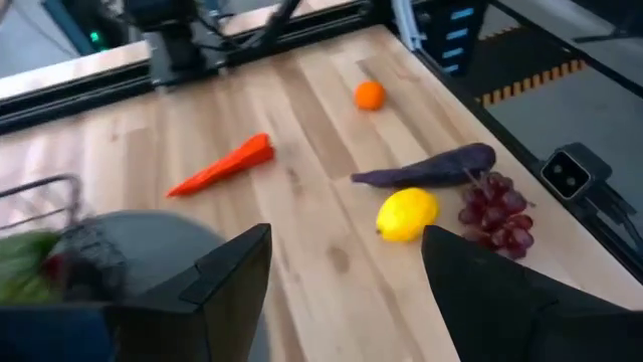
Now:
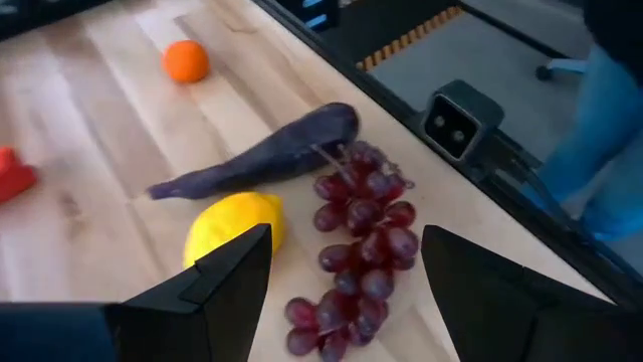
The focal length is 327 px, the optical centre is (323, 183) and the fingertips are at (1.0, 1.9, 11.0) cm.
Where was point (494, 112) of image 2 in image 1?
[604, 169]
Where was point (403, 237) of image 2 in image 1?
[523, 235]
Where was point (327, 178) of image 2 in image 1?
[472, 191]
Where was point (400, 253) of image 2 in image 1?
[520, 244]
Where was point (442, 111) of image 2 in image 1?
[561, 162]
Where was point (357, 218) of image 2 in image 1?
[490, 219]
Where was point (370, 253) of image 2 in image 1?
[498, 240]
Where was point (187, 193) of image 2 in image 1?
[376, 183]
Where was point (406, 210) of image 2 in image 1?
[527, 220]
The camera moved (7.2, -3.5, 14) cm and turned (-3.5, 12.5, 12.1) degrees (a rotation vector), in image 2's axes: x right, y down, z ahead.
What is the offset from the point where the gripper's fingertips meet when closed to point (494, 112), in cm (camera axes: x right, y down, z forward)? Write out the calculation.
Same point in image 1: (604, 169)
Lens distortion: small
With the camera's turn undone = (604, 169) rotated by (3.5, -12.5, -12.1) degrees = (491, 108)
Parallax in y = 108 - 112 = -4 px, too small to triangulate
Estimated depth ~ 22.1 cm
Right of the camera ~ 11.7 cm
Down from the camera ~ -4.9 cm
From the fingertips = (right, down, depth) - fingertips = (11.7, -4.9, 22.1) - (1.0, 1.9, 11.0) = (10.7, -6.8, 11.1) cm
Between the fingers? no
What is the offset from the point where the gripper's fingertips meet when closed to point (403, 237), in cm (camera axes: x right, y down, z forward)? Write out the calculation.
Same point in image 1: (523, 235)
Lens distortion: small
With the camera's turn undone = (523, 235) rotated by (3.5, -12.5, -12.1) degrees = (439, 179)
Parallax in y = 179 - 237 = -58 px
Pixels from centre = 179 - 183 = -4 px
Depth = (focal length * move down - pixels from centre * move ahead) / parallax = (327 * (-3.5) - (-4) * 14) / (-58) = (-1144.5 - (-56)) / (-58) = -1088.5 / (-58) = 18.8 cm
Right of the camera = (x - centre x) * depth / focal length = (403 - 323) * 18.8 / 327 = 4.6 cm
Down from the camera = (y - centre y) * depth / focal length = (237 - 183) * 18.8 / 327 = 3.1 cm
From the fingertips = (right, down, depth) - fingertips = (4.6, 3.1, 18.8) - (1.0, 1.9, 11.0) = (3.6, 1.2, 7.8) cm
Between the fingers? no
